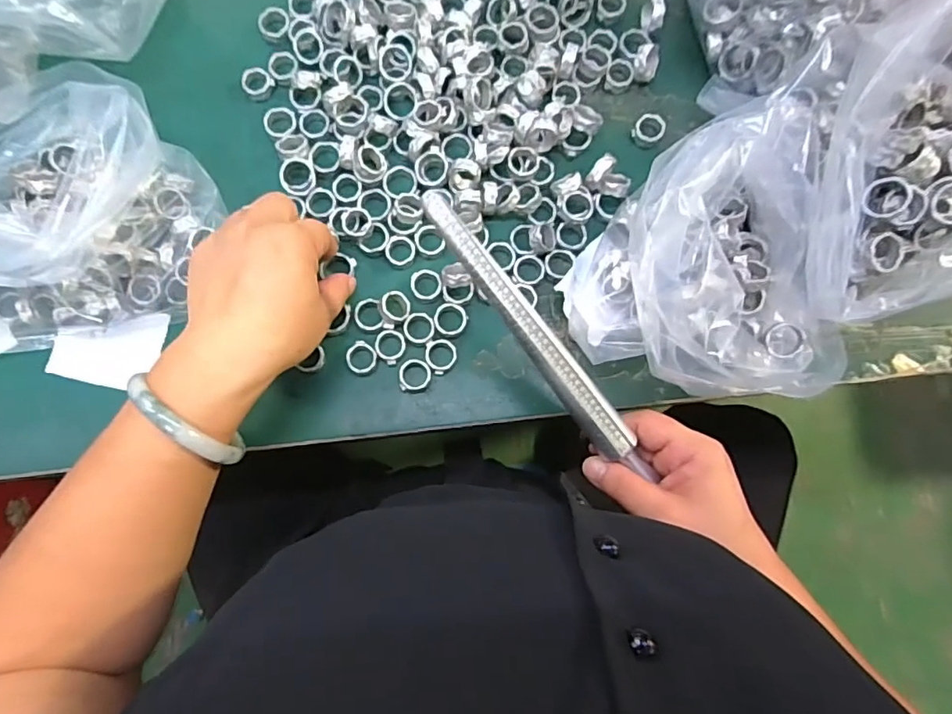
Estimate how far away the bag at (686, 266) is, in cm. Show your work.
Opposite edges: (752, 102), (752, 394)
True size ~ 17.1 cm
Size in the image = 394 - 102 = 292 px
Focal length ~ 520 px
Depth = focal length * true size / size in the image = 520 * 17.1 / 292 = 30.5 cm
